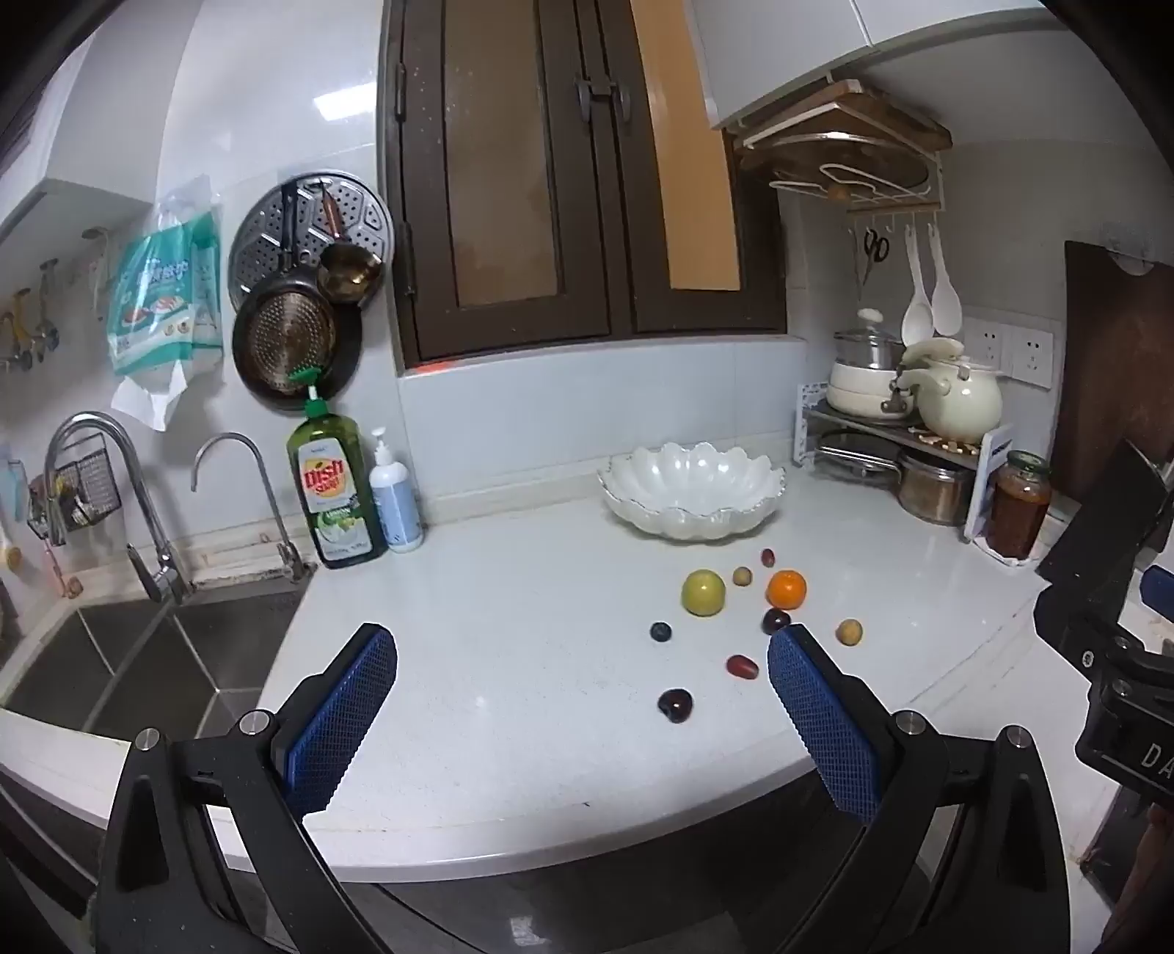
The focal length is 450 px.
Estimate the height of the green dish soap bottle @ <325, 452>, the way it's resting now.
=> 21.5 centimeters
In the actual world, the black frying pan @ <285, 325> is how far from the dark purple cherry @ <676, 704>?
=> 69.8 centimeters
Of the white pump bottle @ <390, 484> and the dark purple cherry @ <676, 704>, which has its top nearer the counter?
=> the dark purple cherry
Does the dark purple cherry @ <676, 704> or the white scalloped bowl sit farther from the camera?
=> the white scalloped bowl
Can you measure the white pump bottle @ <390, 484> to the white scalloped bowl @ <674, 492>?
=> 45.6 centimeters
